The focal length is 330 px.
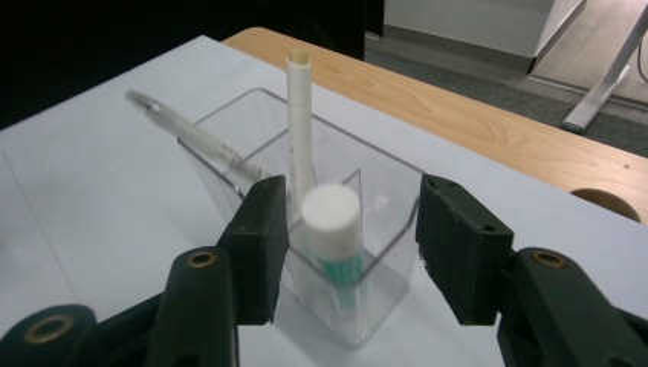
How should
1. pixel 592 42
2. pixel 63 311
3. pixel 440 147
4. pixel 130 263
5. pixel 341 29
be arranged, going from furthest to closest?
pixel 592 42 → pixel 341 29 → pixel 440 147 → pixel 130 263 → pixel 63 311

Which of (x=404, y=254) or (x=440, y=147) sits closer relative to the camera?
(x=404, y=254)

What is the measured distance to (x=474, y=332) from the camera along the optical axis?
193 mm

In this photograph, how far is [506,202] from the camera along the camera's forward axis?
0.249 meters

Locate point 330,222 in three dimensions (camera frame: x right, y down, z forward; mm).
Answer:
(3, 16, 136)

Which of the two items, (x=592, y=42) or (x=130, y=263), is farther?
(x=592, y=42)

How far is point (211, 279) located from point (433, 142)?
0.898 ft

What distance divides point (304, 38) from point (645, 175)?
4.489 feet

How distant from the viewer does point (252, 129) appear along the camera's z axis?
0.216 meters

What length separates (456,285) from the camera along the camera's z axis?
3.17 inches

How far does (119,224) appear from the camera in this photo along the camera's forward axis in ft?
0.915

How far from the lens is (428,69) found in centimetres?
157.2

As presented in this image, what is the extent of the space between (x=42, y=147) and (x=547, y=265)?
468 millimetres

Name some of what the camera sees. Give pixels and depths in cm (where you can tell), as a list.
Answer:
- tall white marker (300, 130)
- glue stick (332, 233): 13.6 cm
- slim pen (200, 139): 18.0 cm

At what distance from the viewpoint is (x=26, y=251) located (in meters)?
0.270

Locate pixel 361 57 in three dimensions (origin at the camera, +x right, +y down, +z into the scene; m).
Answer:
(0.158, -0.520, 1.376)

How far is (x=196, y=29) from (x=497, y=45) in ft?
4.055

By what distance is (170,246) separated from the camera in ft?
0.844
